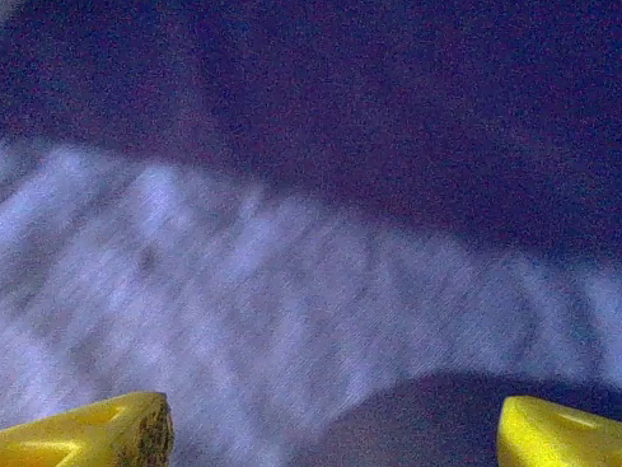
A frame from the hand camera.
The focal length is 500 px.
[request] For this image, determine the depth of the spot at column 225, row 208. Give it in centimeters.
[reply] 13.2
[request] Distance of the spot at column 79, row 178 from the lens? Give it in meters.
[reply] 0.130
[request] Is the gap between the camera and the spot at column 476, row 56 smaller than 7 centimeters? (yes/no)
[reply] no
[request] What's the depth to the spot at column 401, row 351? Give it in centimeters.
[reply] 12.1
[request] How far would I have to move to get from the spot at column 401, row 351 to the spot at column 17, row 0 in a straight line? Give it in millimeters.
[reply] 148
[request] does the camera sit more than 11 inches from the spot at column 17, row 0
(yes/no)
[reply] no
